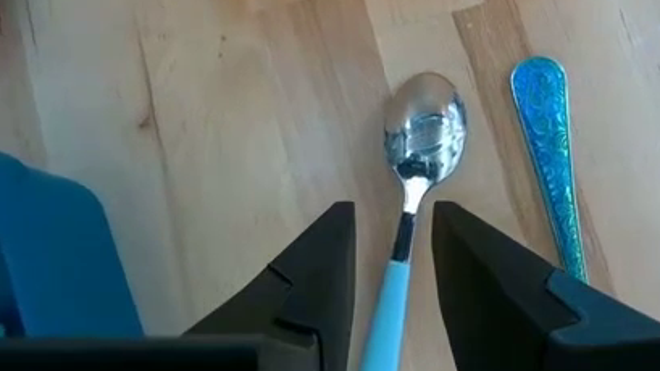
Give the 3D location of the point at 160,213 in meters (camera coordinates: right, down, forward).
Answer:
(-0.063, 0.010, 0.202)

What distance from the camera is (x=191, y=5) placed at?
7.92 inches

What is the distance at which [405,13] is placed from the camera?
0.194m

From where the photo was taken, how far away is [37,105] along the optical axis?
0.207 meters

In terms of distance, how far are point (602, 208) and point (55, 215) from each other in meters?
0.184

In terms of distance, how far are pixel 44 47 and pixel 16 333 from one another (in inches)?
4.27

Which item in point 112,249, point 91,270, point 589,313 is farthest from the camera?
point 112,249

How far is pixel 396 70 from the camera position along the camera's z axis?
0.636 feet

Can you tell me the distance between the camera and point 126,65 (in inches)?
8.01

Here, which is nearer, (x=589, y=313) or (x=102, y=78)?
(x=589, y=313)

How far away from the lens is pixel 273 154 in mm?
198

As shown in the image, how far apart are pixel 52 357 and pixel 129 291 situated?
6.94 inches

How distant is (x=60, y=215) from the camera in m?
0.168

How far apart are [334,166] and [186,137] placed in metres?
0.058

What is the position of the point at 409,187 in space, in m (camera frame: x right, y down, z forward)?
(0.029, 0.001, 0.189)

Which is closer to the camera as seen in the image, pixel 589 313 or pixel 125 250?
pixel 589 313

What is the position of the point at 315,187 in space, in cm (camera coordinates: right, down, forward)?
(-0.5, 0.1, 19.7)

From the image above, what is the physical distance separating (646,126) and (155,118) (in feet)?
0.603

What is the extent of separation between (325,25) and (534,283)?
14.8 cm

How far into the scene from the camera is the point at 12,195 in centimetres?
14.5

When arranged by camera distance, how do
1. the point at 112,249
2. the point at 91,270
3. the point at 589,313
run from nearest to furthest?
the point at 589,313, the point at 91,270, the point at 112,249

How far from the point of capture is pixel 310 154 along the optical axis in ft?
0.646

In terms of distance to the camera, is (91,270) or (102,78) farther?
(102,78)
